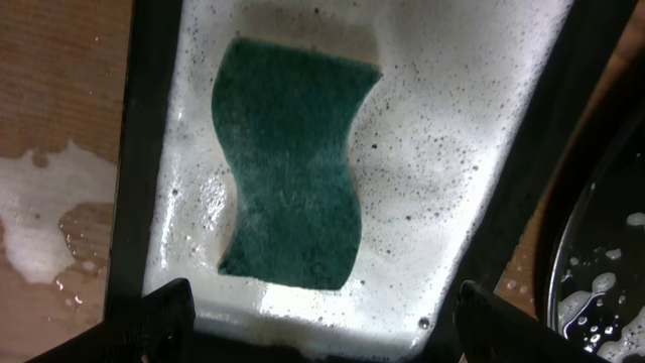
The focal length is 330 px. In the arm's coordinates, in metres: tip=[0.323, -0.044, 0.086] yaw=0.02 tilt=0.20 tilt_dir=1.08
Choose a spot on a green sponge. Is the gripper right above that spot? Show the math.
Green sponge: at (293, 172)
Where the gripper would land: (308, 200)
Gap right in the picture ≈ -0.008 m
Gap up in the picture ≈ 0.015 m
Picture right, in the arm's axes = (cos(yaw), sin(yaw)) = (cos(0.02), sin(0.02)) = (1.000, 0.020)
Picture up, in the arm's axes = (-sin(yaw), cos(yaw)) = (-0.020, 1.000)
Move = gap right · picture right + gap up · picture up = -0.008 · (1.000, 0.020) + 0.015 · (-0.020, 1.000) = (-0.008, 0.015) m
New position = tip + move = (0.323, -0.044) + (-0.008, 0.015) = (0.315, -0.029) m
Length of the move = √((-0.008)² + 0.015²) = 0.017 m
Lined up (within 0.02 m)? 0.017 < 0.02, so yes
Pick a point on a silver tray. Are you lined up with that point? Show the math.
Silver tray: at (443, 151)
Where the gripper would land: (308, 200)
Gap right in the picture ≈ 0.073 m
Gap up in the picture ≈ 0.027 m
Picture right, in the arm's axes = (cos(yaw), sin(yaw)) = (cos(0.02), sin(0.02)) = (1.000, 0.020)
Picture up, in the arm's axes = (-sin(yaw), cos(yaw)) = (-0.020, 1.000)
Move = gap right · picture right + gap up · picture up = 0.073 · (1.000, 0.020) + 0.027 · (-0.020, 1.000) = (0.072, 0.028) m
New position = tip + move = (0.323, -0.044) + (0.072, 0.028) = (0.395, -0.016) m
Length of the move = √(0.072² + 0.028²) = 0.077 m
Lined up (within 0.02 m)? 0.077 ≥ 0.02, so no
